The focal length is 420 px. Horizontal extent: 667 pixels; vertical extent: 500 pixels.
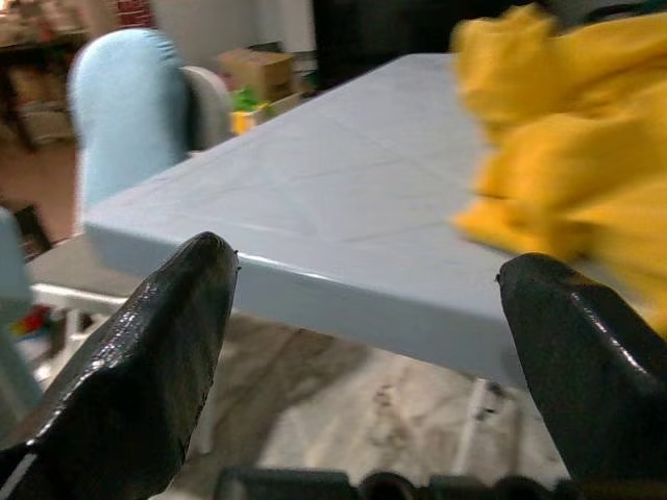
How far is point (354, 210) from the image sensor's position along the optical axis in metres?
0.28

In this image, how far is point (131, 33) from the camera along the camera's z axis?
2.911 feet

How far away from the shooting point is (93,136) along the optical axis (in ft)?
3.07

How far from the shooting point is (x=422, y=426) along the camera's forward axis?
942 mm

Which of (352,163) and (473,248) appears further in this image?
(352,163)

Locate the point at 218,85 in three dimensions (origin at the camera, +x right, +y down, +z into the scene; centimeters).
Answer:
(-25.0, -34.9, 89.3)

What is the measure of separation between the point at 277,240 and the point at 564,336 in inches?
7.99

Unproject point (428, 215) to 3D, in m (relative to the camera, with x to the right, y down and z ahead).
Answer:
(0.060, -0.022, 0.270)

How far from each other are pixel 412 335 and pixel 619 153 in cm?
12.4

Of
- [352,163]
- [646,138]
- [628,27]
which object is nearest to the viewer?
[646,138]

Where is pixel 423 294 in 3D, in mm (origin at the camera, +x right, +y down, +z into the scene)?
(43, 22, 206)

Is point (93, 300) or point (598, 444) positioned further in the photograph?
point (93, 300)

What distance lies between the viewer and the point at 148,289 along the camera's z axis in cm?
7.1

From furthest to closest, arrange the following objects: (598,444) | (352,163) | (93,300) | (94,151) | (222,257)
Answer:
(94,151) → (93,300) → (352,163) → (222,257) → (598,444)

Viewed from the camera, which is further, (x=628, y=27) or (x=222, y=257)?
(x=628, y=27)

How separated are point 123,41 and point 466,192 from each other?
2.956 feet

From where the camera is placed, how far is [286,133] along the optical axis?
1.472ft

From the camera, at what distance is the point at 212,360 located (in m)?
0.09

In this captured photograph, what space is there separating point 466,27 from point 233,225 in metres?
0.24

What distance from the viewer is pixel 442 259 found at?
0.23m

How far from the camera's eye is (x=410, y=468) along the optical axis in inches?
34.21

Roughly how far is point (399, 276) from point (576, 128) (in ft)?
0.34

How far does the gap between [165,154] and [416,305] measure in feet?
2.71
